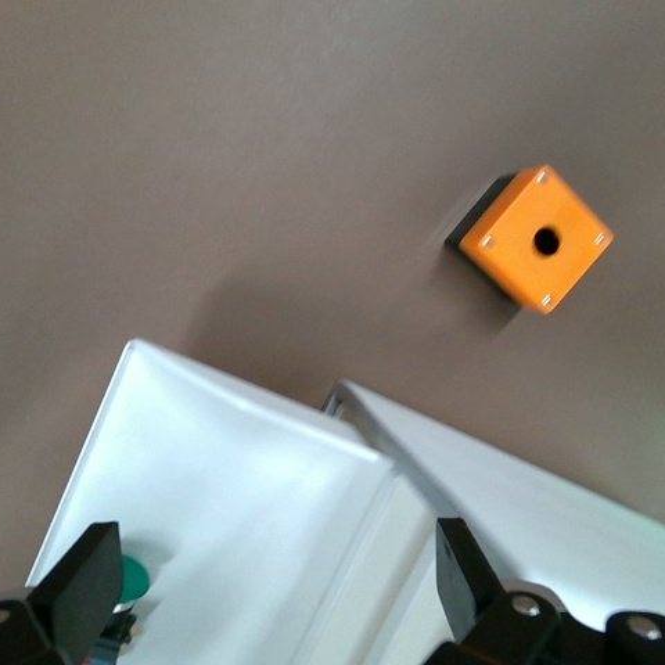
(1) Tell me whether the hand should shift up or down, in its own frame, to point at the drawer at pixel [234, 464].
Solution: Down.
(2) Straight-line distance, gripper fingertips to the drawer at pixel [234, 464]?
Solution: 0.195 m.
